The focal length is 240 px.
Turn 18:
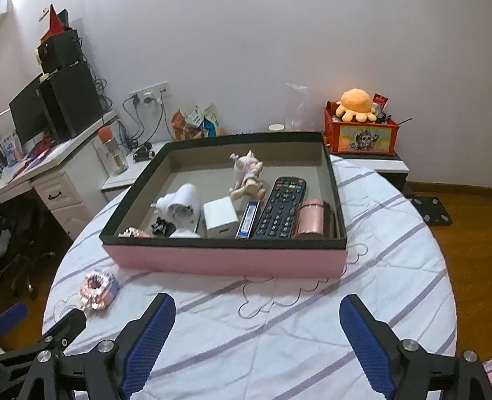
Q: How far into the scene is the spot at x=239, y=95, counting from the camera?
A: Roughly 1138 millimetres.
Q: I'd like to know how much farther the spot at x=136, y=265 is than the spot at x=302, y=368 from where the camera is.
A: Roughly 112 millimetres.
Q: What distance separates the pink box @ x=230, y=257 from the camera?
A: Roughly 231 millimetres.
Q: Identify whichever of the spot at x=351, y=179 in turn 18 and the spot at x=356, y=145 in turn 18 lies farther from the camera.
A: The spot at x=356, y=145 in turn 18.
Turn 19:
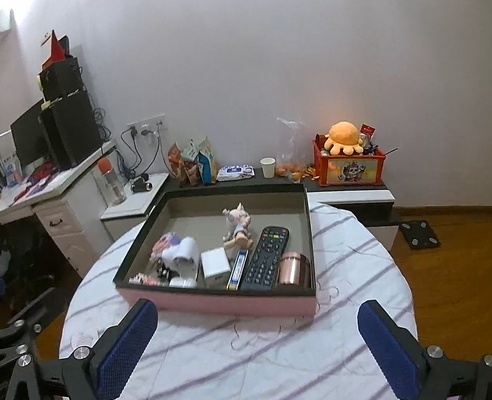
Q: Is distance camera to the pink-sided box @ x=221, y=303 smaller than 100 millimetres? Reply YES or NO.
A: NO.
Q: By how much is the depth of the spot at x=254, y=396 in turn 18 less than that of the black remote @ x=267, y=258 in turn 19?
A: 198 millimetres.
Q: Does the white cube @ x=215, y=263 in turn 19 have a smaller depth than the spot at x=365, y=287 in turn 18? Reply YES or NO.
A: NO.
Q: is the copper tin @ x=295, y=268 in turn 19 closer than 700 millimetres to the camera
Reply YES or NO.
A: YES.
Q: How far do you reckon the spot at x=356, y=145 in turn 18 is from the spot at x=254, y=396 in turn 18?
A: Roughly 1069 millimetres.
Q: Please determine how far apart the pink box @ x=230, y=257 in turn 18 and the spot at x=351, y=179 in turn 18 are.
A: Roughly 238 millimetres.
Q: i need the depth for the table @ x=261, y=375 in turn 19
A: Roughly 216 millimetres.
